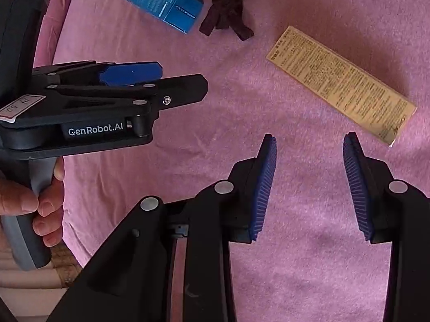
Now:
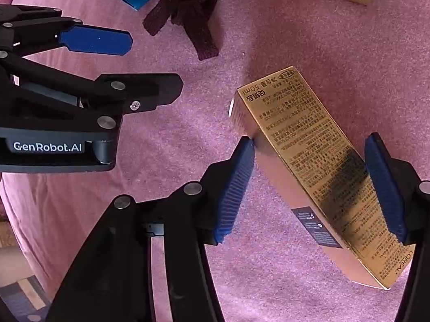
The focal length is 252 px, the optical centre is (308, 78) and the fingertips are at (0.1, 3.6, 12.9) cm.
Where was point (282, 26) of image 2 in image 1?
[288, 5]
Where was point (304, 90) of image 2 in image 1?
[300, 37]
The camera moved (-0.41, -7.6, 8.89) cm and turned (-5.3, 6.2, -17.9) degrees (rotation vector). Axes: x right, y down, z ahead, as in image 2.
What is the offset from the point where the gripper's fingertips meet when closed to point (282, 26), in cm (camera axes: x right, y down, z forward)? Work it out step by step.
In image 1: (288, 5)
Lens distortion: too large to triangulate
Depth by eye: about 16.7 cm
Right of the camera = (x - centre x) * depth / focal length = (282 - 308) * 16.7 / 252 = -1.7 cm
Down from the camera = (y - centre y) * depth / focal length = (26 - 78) * 16.7 / 252 = -3.4 cm
From the fingertips = (right, down, depth) - fingertips = (-1.7, -3.4, 16.7) - (0.1, 3.6, 12.9) = (-1.8, -7.0, 3.8) cm
If I closed now, would that point be between the fingertips? no
